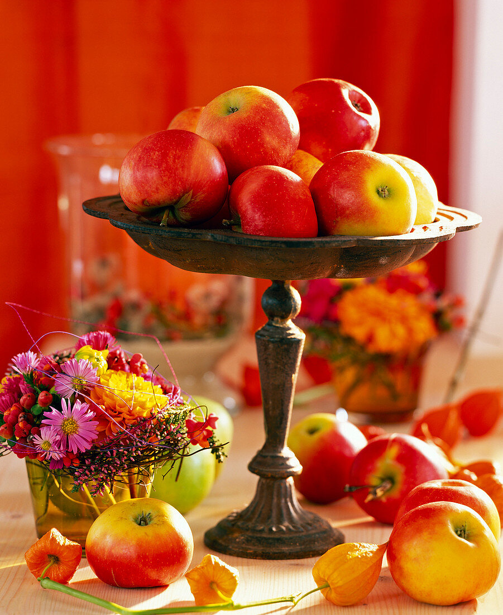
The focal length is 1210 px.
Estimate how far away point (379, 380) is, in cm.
114.1
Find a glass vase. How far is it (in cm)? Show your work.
Location: (72, 504)
Opposite edges: (32, 502), (148, 495)
Apparent span = sqrt((148 - 32)**2 + (502 - 495)**2) = 116 px
Actual span ~ 7.8 cm
Distance = focal length * actual span / apparent span = 1210 * 7.8 / 116 = 81.4 cm
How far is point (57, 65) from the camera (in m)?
1.499
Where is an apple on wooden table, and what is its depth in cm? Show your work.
Location: (196, 466)
Opposite edges: (173, 505), (223, 406)
Apparent span = sqrt((223 - 173)**2 + (505 - 406)**2) = 111 px
Actual span ~ 8.0 cm
Distance = focal length * actual span / apparent span = 1210 * 8.0 / 111 = 87.2 cm
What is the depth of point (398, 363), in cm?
113.3
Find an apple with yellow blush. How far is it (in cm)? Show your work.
Location: (363, 196)
Opposite edges: (310, 186), (416, 204)
Apparent span = sqrt((416 - 310)**2 + (204 - 186)**2) = 108 px
Actual span ~ 6.6 cm
Distance = focal length * actual span / apparent span = 1210 * 6.6 / 108 = 73.9 cm
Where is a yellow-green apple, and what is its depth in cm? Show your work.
Location: (173, 179)
Opposite edges: (120, 171), (228, 185)
Apparent span = sqrt((228 - 120)**2 + (185 - 171)**2) = 109 px
Actual span ~ 6.7 cm
Distance = focal length * actual span / apparent span = 1210 * 6.7 / 109 = 74.4 cm
